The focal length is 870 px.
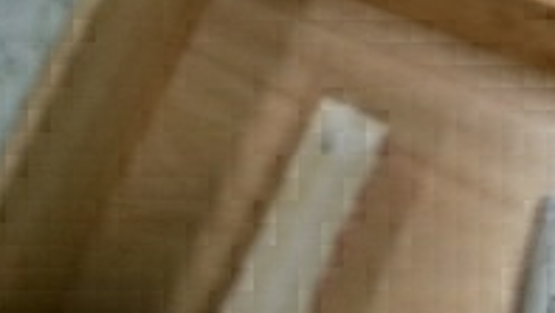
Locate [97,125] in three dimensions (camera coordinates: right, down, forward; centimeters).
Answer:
(-7.2, -1.3, 35.7)

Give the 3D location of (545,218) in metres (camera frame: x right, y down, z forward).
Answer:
(0.108, 0.025, 0.345)

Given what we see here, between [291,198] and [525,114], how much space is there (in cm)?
10.7

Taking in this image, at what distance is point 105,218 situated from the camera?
0.39 m

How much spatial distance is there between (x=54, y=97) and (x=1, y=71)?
0.473ft

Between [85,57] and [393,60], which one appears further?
[393,60]

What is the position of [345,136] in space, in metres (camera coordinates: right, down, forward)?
(0.027, -0.008, 0.346)

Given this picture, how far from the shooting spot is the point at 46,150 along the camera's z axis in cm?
33.2

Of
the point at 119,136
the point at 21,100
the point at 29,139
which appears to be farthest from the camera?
the point at 21,100

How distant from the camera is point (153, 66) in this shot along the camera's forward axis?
38.0 centimetres

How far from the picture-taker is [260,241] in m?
0.35

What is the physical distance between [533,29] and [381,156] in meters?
0.09

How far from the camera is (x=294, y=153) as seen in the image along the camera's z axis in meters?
0.38

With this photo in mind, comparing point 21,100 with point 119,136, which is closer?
point 119,136

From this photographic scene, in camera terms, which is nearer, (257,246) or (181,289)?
(257,246)

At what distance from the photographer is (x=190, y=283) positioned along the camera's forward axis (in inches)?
15.02

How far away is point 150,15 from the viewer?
35.9cm

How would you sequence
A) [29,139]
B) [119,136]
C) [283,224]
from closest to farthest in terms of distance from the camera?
[29,139] → [283,224] → [119,136]

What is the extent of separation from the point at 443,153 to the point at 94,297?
16.3 centimetres

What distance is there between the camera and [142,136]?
396 mm

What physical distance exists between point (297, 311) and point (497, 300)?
0.08 metres

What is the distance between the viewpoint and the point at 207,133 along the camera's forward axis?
39.2cm

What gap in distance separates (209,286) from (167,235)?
0.03 metres
